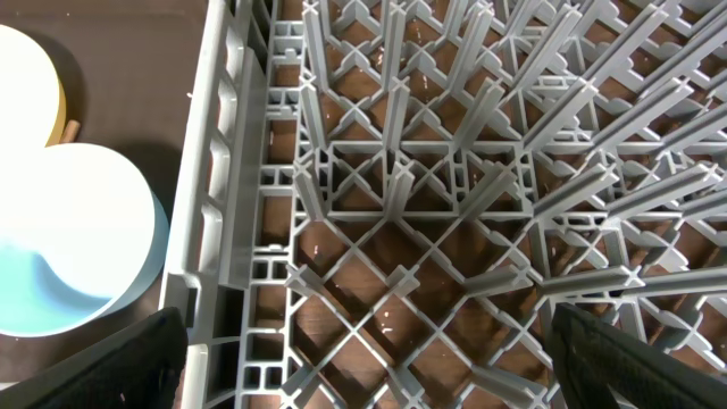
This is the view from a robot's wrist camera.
Figure out whether the spot at (217, 18) or the spot at (31, 263) is nearer the camera.
spot at (217, 18)
Can you tell how far the blue bowl at (68, 245) is from the camera, in mm? Digits only.
264
If I'm looking through this camera, how far away is the spot at (50, 119), in mm? Digits only.
287
Where along the depth axis is the spot at (521, 46), counting from the camera, in mm? Digits only.
306
